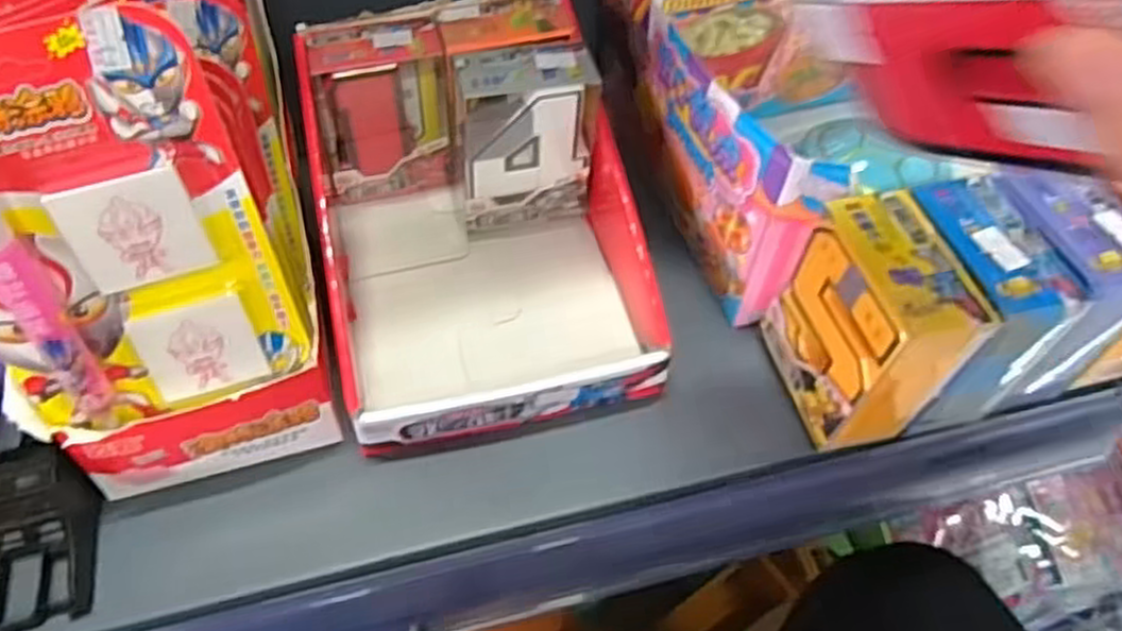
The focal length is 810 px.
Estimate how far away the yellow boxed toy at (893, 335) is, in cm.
36.9
